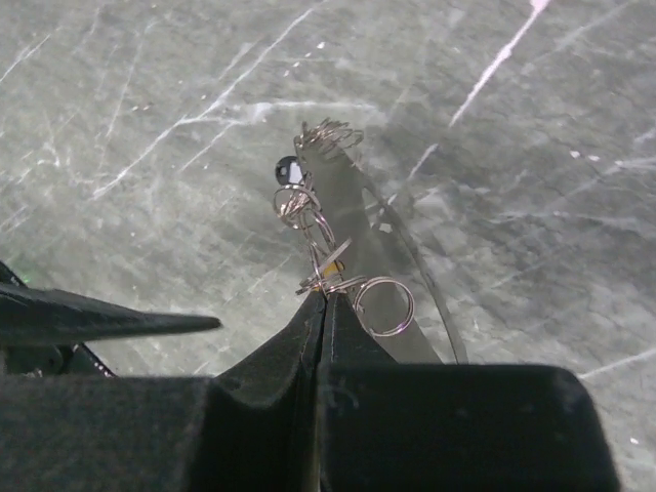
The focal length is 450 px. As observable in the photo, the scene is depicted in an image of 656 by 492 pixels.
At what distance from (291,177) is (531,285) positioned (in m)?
0.173

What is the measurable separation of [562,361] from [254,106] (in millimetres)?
265

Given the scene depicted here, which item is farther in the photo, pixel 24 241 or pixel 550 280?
pixel 24 241

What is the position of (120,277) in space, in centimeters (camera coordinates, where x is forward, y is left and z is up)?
(37.7, 17.2, -2.6)

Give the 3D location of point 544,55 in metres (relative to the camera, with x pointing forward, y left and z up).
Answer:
(0.251, -0.126, 0.111)

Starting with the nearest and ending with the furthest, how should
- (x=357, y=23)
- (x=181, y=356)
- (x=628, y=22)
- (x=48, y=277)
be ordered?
(x=628, y=22)
(x=357, y=23)
(x=181, y=356)
(x=48, y=277)

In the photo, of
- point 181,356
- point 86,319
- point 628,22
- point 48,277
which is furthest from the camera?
point 48,277

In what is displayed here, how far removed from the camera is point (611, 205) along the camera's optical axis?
0.821ft

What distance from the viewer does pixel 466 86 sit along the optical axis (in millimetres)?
267

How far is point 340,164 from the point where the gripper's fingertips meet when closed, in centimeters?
16.8

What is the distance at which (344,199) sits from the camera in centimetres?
30.2

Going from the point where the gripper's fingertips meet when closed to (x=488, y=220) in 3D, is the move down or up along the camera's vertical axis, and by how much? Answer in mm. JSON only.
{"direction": "up", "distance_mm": 34}

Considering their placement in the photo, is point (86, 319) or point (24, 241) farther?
point (24, 241)

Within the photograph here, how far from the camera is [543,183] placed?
0.856 ft

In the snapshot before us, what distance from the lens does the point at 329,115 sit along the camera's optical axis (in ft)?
0.979

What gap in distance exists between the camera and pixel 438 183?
0.281 m

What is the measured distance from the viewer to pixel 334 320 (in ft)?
0.360

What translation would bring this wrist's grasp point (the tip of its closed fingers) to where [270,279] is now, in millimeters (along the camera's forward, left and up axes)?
(181, 43, -7)

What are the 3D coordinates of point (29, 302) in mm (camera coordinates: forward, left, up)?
(145, 95, -18)

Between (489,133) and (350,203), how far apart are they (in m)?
0.099

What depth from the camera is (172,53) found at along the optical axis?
13.04 inches

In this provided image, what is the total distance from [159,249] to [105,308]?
0.682ft

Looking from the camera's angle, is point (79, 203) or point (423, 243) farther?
point (79, 203)

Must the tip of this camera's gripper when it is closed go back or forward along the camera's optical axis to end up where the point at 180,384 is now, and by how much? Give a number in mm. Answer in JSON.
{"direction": "back", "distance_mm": 116}

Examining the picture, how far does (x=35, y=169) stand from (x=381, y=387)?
447 millimetres

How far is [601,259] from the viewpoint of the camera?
0.840 feet

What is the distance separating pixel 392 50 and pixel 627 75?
0.136 metres
